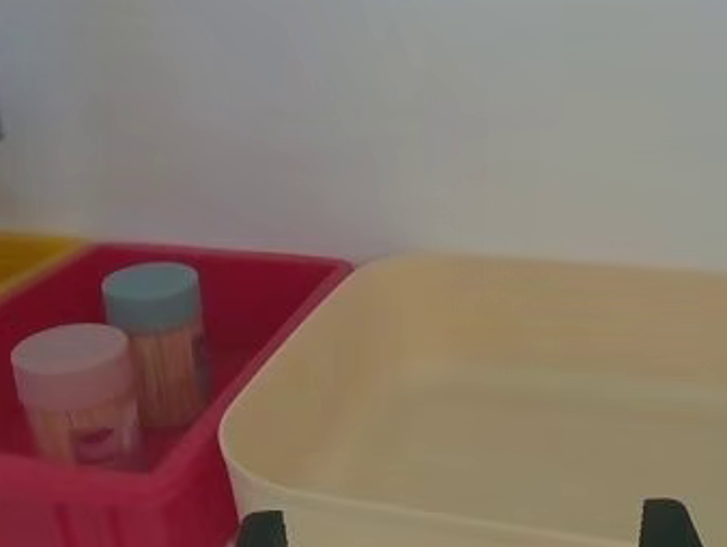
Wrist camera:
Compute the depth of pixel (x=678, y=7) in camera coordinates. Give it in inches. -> 17
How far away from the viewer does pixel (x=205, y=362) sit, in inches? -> 19
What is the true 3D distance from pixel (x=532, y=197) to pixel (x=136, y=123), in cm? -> 25
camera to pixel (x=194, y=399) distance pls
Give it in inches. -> 18
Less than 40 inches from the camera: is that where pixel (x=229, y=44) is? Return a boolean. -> True
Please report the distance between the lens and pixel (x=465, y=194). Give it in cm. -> 50
